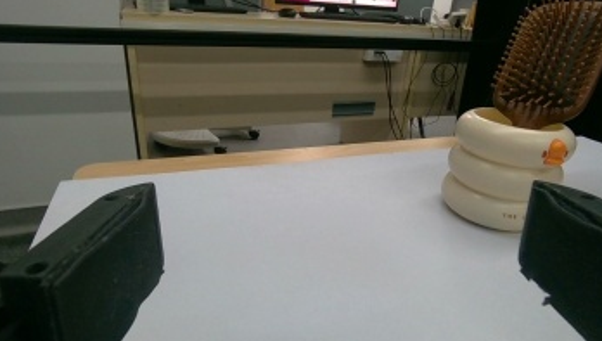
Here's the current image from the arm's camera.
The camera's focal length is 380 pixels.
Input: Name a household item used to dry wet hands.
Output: A towel
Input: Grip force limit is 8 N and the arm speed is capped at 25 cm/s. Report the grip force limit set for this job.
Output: 8 N
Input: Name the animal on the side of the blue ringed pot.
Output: The pot is cream, with a duck face
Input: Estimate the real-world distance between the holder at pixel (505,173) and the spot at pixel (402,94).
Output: 143.4 centimetres
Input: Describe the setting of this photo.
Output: It is an indoor workspace with a white-topped table in front and a desk with a computer behind it.
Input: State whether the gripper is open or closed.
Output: Wide open
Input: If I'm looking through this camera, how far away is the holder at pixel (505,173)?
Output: 33.1 centimetres
